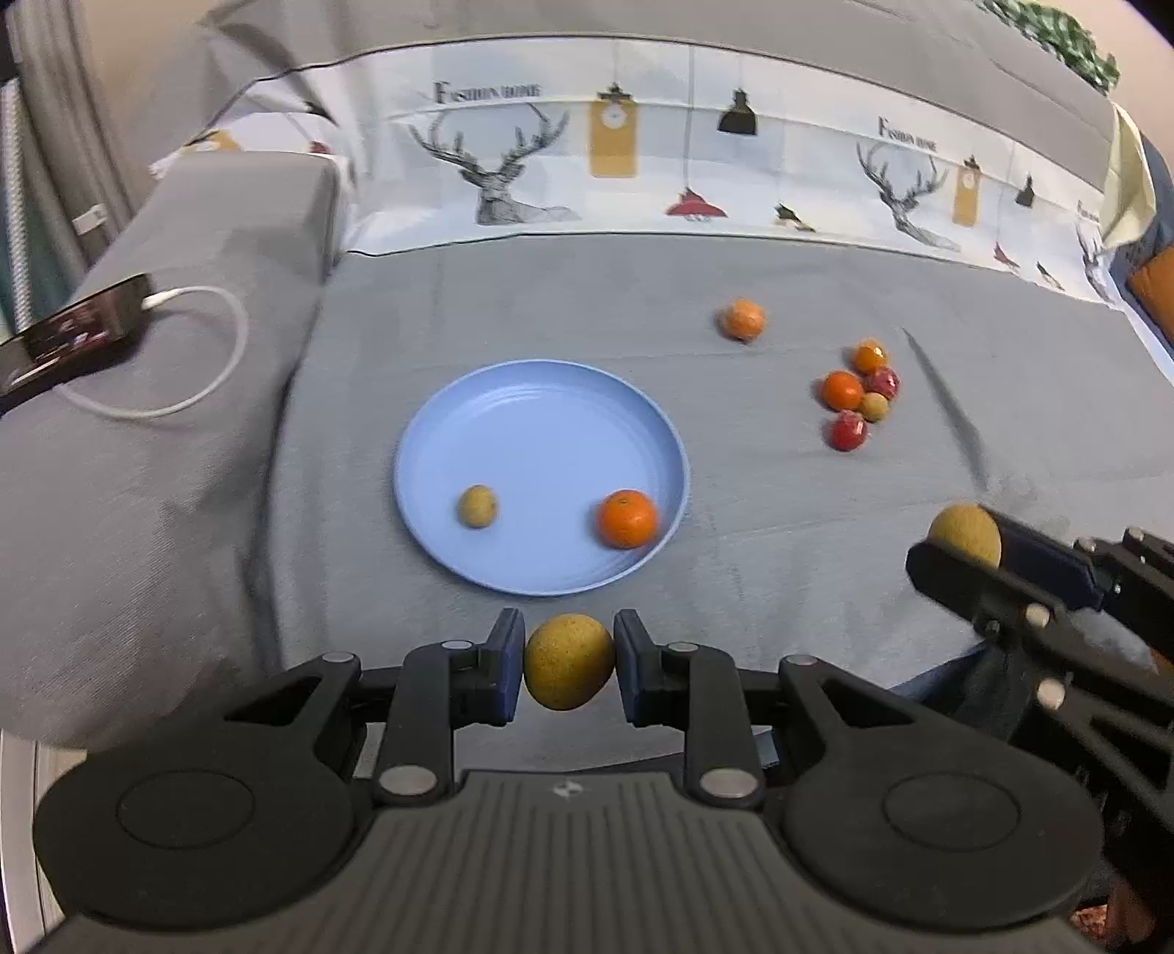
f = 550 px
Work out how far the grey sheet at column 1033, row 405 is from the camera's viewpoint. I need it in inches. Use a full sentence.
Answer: Looking through the camera, the grey sheet at column 1033, row 405 is about 18.7 in away.
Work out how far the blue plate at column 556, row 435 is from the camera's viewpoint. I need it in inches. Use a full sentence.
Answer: Looking through the camera, the blue plate at column 556, row 435 is about 15.8 in away.
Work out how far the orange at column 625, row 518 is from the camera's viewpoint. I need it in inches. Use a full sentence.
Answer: Looking through the camera, the orange at column 625, row 518 is about 13.4 in away.
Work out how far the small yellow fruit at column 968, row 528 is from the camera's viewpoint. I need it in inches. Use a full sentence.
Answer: Looking through the camera, the small yellow fruit at column 968, row 528 is about 5.3 in away.
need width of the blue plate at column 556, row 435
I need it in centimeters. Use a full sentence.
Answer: The real-world width of the blue plate at column 556, row 435 is close to 19.9 cm.
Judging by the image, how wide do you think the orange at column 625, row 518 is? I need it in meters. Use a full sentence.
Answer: The true width of the orange at column 625, row 518 is 0.039 m.
